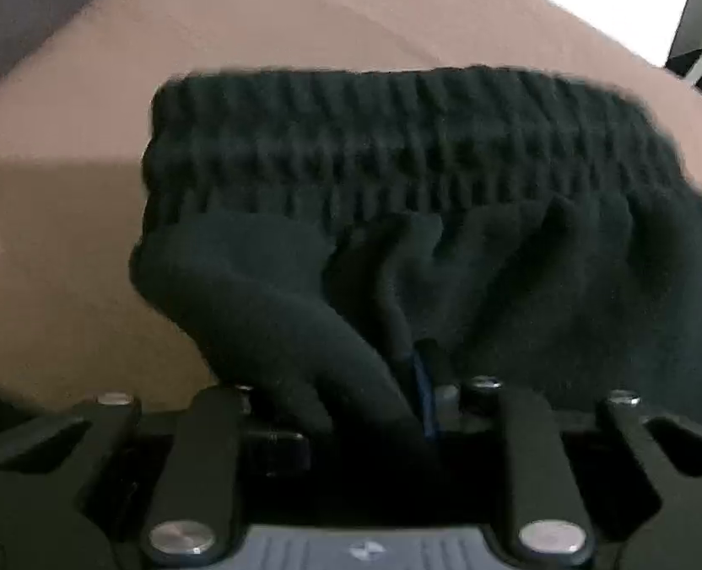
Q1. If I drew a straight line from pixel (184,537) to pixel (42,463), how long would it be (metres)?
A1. 0.032 m.

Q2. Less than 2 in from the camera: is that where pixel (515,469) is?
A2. Nope.

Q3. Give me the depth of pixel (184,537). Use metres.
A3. 0.066 m.

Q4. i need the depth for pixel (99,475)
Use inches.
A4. 3.0 in.

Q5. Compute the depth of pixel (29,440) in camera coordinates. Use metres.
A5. 0.084 m.

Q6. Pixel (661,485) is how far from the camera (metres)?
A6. 0.072 m.

